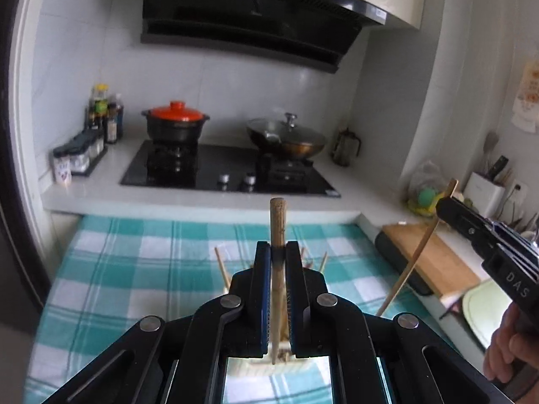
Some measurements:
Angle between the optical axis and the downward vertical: 60 deg
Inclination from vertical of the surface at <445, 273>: 89 deg
